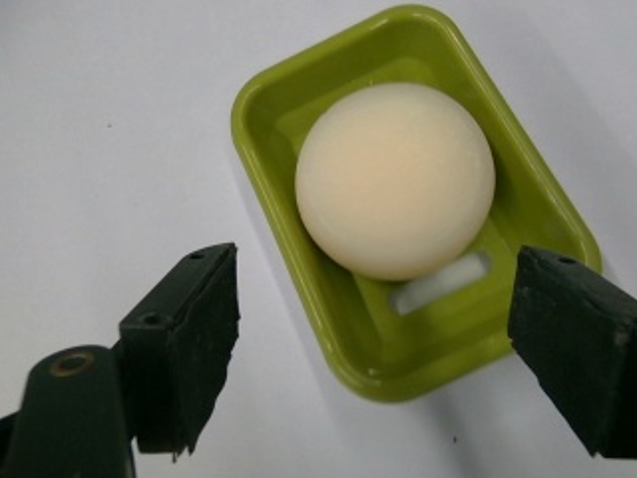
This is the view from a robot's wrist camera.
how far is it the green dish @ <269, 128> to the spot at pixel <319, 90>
Around 2.5 cm.
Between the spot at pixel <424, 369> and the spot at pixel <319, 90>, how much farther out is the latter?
Around 4.3 cm.
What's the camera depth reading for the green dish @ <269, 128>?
Around 17.8 cm.
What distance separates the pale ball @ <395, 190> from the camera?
Around 13.3 cm.
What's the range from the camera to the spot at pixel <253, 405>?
Around 17.3 cm.
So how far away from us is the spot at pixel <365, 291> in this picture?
Around 16.4 cm.
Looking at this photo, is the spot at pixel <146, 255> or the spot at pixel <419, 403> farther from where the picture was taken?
The spot at pixel <146, 255>.
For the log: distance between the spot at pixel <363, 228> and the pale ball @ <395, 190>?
Around 1.5 cm.
